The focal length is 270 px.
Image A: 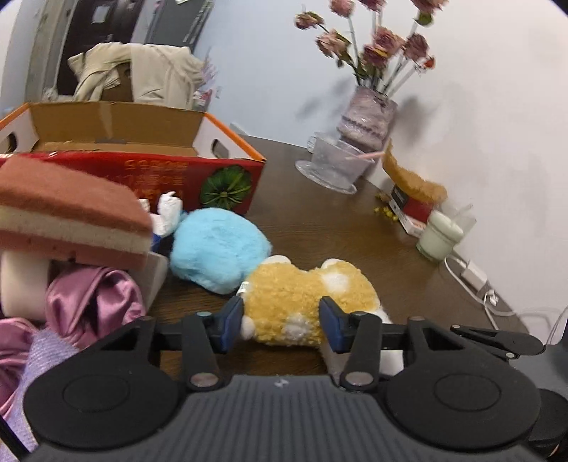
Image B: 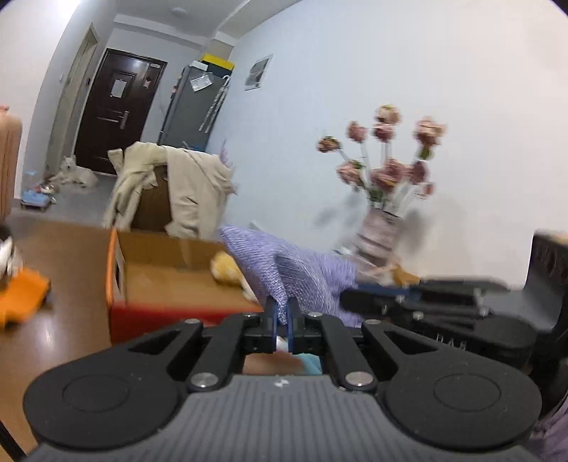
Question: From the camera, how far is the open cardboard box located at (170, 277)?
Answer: Depth: 465 mm.

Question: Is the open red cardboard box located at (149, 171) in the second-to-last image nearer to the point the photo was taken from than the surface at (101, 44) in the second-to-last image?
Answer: Yes

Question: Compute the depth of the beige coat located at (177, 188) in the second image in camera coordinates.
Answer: Estimated at 1067 mm.

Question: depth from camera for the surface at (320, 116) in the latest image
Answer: The surface at (320, 116) in the latest image sits about 1280 mm away.

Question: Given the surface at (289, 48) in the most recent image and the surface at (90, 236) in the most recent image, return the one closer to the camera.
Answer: That's the surface at (90, 236) in the most recent image.

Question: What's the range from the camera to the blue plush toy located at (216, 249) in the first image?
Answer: Roughly 193 mm from the viewpoint.

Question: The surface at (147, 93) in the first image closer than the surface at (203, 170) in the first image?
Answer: No

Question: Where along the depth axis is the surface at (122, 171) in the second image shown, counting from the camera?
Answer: Somewhere near 947 mm.

